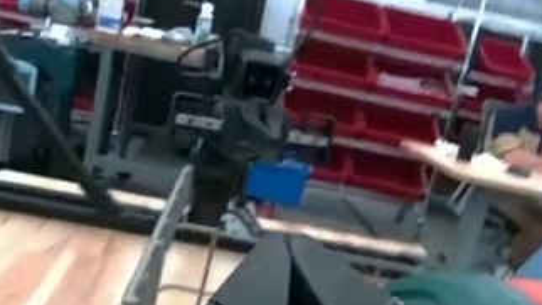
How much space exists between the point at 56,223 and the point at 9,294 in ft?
0.678

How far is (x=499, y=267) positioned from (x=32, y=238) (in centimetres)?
286.5

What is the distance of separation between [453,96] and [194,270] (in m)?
3.456

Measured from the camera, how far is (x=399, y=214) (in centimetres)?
422.4

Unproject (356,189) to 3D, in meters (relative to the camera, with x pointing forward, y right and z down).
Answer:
(3.874, 0.586, 0.261)

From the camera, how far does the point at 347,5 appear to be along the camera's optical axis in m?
3.720

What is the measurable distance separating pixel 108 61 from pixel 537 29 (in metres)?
3.902

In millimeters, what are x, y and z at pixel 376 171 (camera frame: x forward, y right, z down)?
(3904, 732, 132)

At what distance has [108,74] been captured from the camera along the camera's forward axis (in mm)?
2576

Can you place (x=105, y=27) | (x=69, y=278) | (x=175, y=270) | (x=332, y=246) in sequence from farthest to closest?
(x=105, y=27) > (x=332, y=246) > (x=175, y=270) > (x=69, y=278)

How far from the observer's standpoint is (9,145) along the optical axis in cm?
260.1

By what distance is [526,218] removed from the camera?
9.054 feet

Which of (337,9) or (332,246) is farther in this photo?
(337,9)

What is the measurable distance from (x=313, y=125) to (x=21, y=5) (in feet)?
7.777

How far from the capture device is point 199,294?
623 millimetres

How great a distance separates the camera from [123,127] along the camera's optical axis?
121.10 inches

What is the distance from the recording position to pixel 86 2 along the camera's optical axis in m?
2.539

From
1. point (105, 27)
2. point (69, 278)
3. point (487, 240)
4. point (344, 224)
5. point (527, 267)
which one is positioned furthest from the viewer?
point (344, 224)

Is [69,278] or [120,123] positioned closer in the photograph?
[69,278]

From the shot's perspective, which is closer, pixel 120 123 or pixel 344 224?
pixel 120 123

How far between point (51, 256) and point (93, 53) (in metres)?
2.198

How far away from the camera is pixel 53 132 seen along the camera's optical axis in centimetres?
72.7

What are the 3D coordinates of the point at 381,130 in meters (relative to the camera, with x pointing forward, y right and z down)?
(3.777, 0.741, -0.148)
